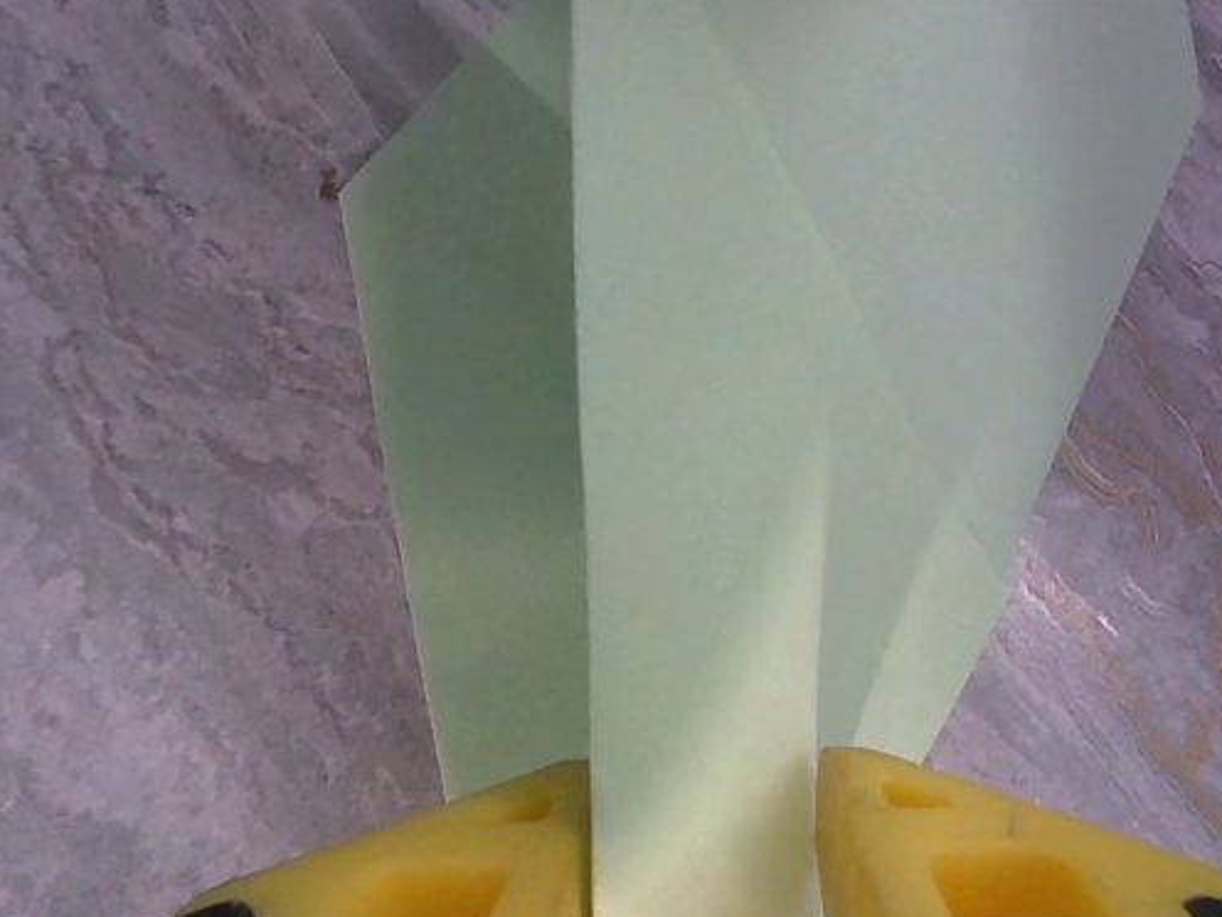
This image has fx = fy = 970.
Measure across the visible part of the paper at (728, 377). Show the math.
Actual span ≈ 9.7 cm
Opposite edges: (347, 225), (1031, 498)
Apparent span = √((1031 − 347)² + (498 − 225)²) = 736 px
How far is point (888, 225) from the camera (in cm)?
10.9
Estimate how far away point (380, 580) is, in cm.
10.9
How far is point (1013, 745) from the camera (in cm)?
12.4
